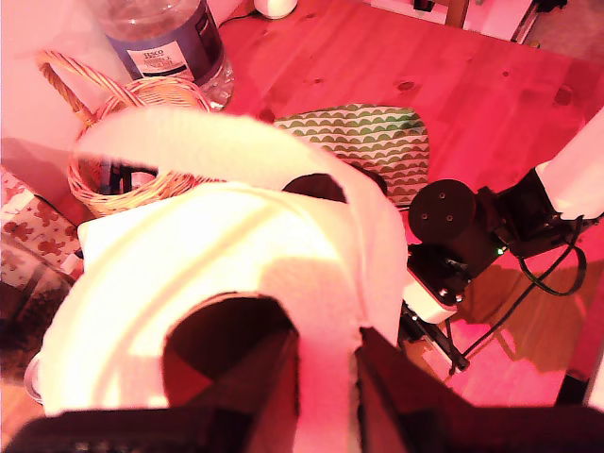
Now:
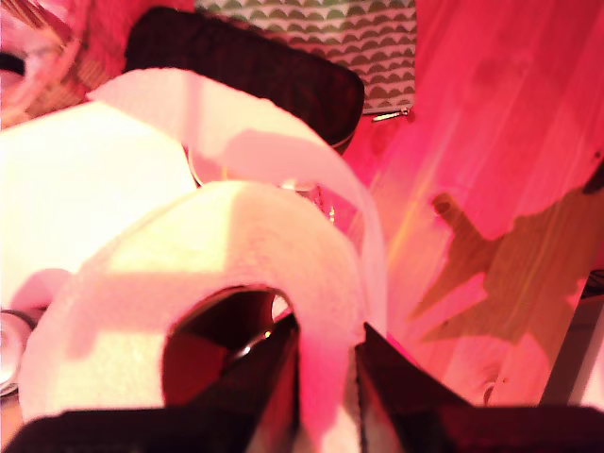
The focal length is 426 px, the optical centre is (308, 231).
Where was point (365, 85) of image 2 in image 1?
[390, 186]
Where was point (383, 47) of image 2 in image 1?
[403, 161]
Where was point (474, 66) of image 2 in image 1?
[475, 174]
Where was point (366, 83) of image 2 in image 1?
[391, 184]
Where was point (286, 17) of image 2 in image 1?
[334, 141]
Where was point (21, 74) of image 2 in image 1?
[153, 174]
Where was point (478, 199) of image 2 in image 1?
hidden
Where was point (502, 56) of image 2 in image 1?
[497, 167]
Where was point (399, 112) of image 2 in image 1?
hidden
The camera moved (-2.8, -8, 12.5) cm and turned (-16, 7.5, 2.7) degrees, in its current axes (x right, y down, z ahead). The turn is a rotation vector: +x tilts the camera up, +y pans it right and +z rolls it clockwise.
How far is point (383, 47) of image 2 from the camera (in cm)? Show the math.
Same point in image 1: (403, 161)
Lens distortion: small
Corrected for the turn = (403, 161) rotated by (16, -7.5, -2.7) degrees = (345, 29)
Parallax in x = 345 - 383 = -38 px
Pixels from centre = 345 - 308 = 37 px
Depth = (focal length × move right - pixels from centre × move ahead) / parallax = (426 × (-2.8) - 37 × 12.5) / (-38) = (-1192.8 - 462.5) / (-38) = -1655.3 / (-38) = 43.6 cm
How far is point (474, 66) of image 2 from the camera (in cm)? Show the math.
Same point in image 1: (475, 174)
Lens distortion: small
Corrected for the turn = (475, 174) rotated by (16, -7.5, -2.7) degrees = (418, 43)
Parallax in x = 418 - 474 = -56 px
Pixels from centre = 418 - 308 = 110 px
Depth = (focal length × move right - pixels from centre × move ahead) / parallax = (426 × (-2.8) - 110 × 12.5) / (-56) = (-1192.8 - 1375) / (-56) = -2567.8 / (-56) = 45.9 cm
